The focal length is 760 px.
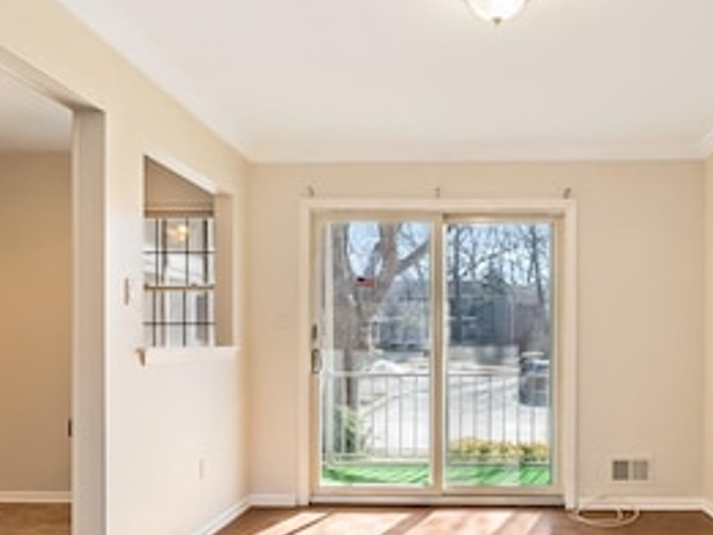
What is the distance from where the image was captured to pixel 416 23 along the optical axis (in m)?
3.20

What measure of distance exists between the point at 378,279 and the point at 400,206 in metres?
0.52

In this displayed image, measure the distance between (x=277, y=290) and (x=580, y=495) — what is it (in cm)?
245

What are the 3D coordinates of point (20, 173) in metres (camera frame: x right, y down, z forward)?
(-2.25, -0.61, 5.72)

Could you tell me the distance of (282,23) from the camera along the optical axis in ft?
10.8

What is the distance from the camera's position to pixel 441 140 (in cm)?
493

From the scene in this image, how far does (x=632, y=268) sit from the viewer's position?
4.90 metres

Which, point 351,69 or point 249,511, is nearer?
point 351,69

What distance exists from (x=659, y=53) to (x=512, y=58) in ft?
2.18

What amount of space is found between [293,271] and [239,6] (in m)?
2.34

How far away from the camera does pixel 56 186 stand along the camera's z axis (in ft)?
18.6

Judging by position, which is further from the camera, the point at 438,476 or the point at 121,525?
the point at 438,476

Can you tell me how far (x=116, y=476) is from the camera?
3292mm

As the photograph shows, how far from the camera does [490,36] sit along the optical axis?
3.33 metres

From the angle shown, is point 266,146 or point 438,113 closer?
point 438,113

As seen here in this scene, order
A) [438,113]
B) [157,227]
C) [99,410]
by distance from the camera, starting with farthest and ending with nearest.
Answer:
[157,227] > [438,113] > [99,410]

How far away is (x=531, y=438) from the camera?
16.7 ft

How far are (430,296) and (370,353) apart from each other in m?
0.57

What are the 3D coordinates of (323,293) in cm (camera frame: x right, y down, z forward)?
(-19, 20, 529)

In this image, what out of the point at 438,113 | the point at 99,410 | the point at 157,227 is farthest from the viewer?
the point at 157,227

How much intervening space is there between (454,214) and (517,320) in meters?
0.85

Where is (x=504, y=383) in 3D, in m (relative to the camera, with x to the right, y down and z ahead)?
(1.04, 0.82, 5.14)

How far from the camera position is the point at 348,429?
17.2 ft
